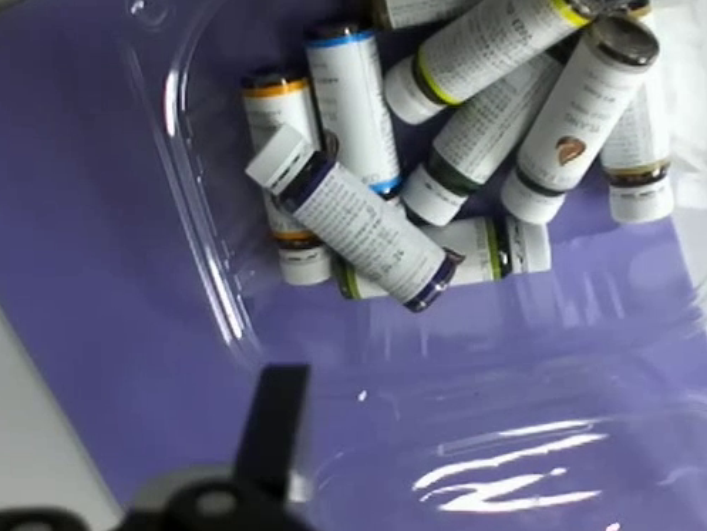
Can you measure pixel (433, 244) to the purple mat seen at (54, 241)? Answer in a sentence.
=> Pixel (433, 244) and the purple mat seen at (54, 241) sit about 0.152 m from each other.
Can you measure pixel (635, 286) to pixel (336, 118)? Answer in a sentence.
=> Pixel (635, 286) and pixel (336, 118) sit about 0.135 m from each other.
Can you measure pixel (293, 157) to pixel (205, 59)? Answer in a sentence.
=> Pixel (293, 157) and pixel (205, 59) sit about 0.061 m from each other.
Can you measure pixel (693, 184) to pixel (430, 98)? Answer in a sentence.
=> Pixel (693, 184) and pixel (430, 98) sit about 0.109 m from each other.
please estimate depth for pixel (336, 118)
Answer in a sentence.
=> The range from the camera to pixel (336, 118) is 0.360 m.
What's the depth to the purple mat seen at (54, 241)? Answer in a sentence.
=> The purple mat seen at (54, 241) lies at roughly 0.412 m from the camera.
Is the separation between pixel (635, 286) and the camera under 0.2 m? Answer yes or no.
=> No.
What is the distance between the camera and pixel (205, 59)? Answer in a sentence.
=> From the viewpoint of this photo, pixel (205, 59) is 0.379 m away.
